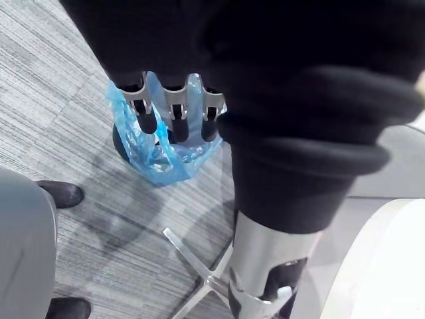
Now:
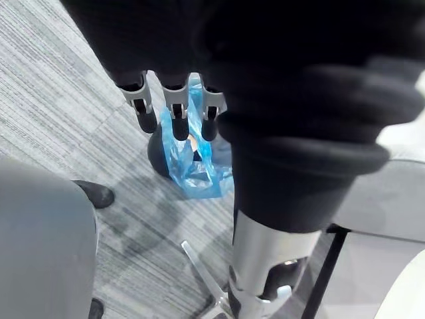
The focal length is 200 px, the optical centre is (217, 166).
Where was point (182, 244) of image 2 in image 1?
[164, 232]
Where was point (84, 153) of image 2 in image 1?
[42, 150]
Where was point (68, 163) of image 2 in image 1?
[26, 164]
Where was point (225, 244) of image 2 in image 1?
[208, 225]
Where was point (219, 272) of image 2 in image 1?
[205, 252]
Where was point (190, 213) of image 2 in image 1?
[168, 200]
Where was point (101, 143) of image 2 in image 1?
[59, 137]
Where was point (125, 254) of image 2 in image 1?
[105, 249]
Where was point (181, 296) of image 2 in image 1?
[170, 281]
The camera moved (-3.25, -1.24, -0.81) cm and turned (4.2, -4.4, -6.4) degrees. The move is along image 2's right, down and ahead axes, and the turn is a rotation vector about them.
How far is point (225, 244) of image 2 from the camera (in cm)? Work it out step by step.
Same point in image 1: (208, 225)
Lens distortion: small
With the camera's turn undone = (208, 225) rotated by (-4.2, 4.4, 6.4) degrees = (216, 241)
Parallax in x = 216 - 225 = -9 px, too small to triangulate
Depth ≈ 72.4 cm
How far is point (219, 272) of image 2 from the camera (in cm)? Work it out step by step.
Same point in image 1: (205, 252)
Lens distortion: small
With the camera's turn undone = (205, 252) rotated by (-4.2, 4.4, 6.4) degrees = (210, 269)
Parallax in x = 210 - 219 = -9 px, too small to triangulate
Depth ≈ 70.7 cm
